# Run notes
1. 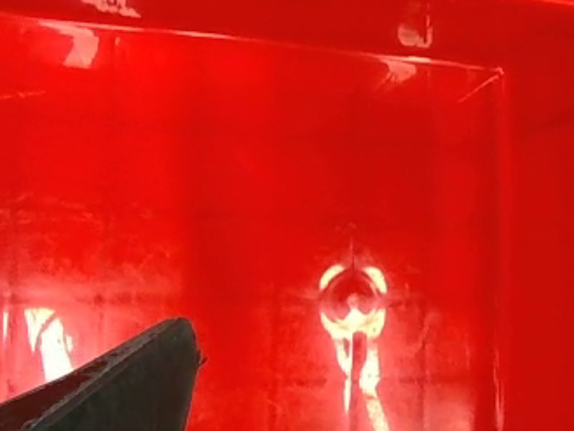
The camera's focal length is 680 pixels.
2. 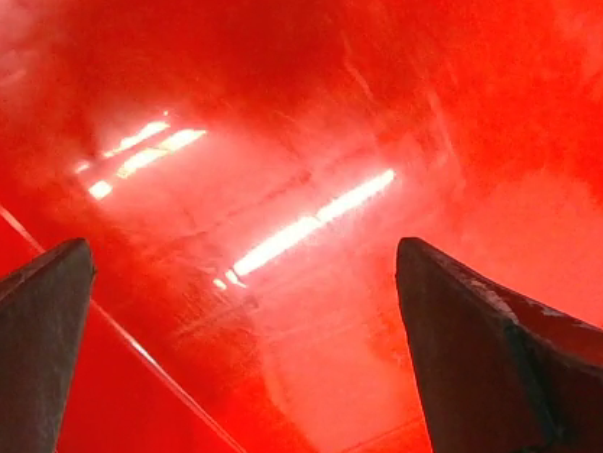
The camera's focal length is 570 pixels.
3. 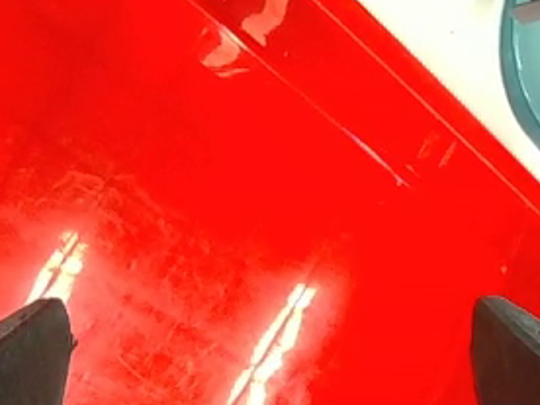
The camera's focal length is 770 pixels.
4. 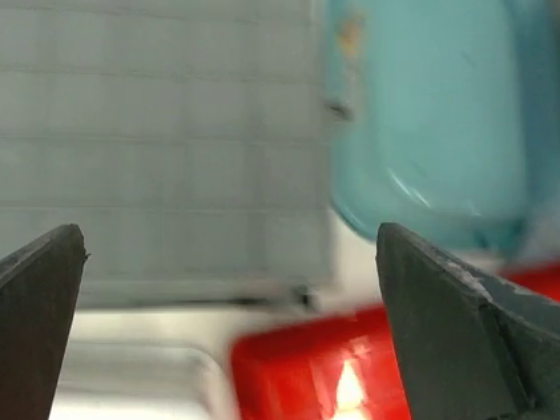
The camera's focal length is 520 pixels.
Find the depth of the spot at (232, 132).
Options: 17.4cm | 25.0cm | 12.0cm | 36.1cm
36.1cm
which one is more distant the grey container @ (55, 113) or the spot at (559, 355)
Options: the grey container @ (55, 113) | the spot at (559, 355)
the grey container @ (55, 113)
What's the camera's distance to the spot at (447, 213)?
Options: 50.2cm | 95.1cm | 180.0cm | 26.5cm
50.2cm
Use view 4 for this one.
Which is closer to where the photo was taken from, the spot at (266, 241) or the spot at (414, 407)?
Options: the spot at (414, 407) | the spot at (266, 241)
the spot at (414, 407)
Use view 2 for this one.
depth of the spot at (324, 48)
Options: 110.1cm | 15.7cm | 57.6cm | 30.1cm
15.7cm
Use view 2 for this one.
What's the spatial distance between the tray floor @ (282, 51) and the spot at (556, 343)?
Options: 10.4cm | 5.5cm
10.4cm
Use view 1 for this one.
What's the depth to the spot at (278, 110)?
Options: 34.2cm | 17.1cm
34.2cm
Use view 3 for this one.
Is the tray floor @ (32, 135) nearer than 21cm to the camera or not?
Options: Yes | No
No
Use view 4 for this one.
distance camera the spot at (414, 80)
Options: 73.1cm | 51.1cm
51.1cm
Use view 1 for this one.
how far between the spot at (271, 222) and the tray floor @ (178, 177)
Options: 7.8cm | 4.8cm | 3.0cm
4.8cm
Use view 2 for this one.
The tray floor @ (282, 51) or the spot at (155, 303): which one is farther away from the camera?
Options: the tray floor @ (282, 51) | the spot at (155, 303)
the spot at (155, 303)
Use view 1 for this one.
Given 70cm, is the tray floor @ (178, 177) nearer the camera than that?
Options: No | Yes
Yes
